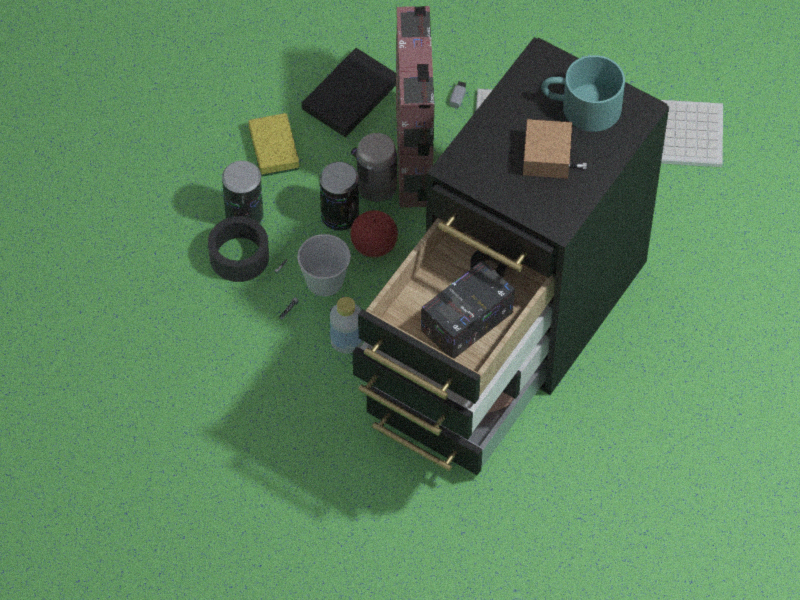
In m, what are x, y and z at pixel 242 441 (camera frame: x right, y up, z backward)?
(-0.258, -0.232, -4.524)

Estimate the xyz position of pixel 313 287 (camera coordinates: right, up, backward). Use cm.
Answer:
(-14.6, 2.1, -464.9)

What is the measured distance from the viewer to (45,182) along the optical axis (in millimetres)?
4793

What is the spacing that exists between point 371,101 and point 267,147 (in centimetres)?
20.8

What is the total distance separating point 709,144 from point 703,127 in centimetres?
3.7

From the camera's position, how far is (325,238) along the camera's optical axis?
465.0 cm

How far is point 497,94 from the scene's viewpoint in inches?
170.84

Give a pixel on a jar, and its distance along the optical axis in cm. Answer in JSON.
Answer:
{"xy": [377, 167], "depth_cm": 468.5}

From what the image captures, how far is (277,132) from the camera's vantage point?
15.799 feet

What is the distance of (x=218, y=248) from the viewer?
4.715m

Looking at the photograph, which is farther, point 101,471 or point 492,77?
point 492,77

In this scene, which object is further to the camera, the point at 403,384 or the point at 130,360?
the point at 130,360

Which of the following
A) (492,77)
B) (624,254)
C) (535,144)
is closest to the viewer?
(535,144)

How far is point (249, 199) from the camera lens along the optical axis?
15.299 ft

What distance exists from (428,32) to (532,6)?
46.3cm

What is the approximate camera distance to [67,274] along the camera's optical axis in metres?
4.694

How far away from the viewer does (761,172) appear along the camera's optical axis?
480.9 cm

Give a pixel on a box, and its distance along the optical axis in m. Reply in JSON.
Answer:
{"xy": [467, 309], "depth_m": 4.249}

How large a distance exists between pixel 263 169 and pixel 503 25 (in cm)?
53.8
